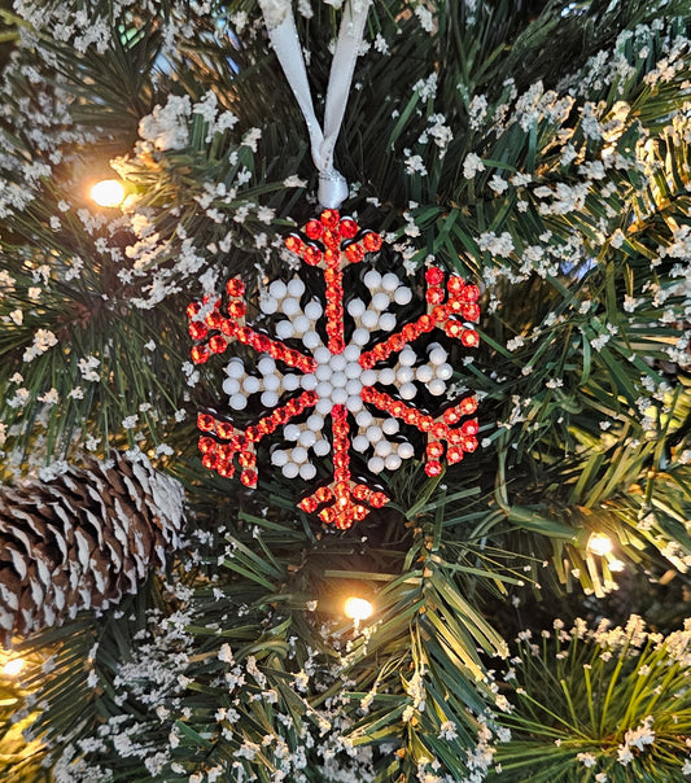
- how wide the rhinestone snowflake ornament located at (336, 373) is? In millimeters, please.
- Width-wise, the rhinestone snowflake ornament located at (336, 373) comes in at 83 millimetres.
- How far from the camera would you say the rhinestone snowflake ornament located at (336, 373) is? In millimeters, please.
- The rhinestone snowflake ornament located at (336, 373) is at a depth of 287 millimetres.
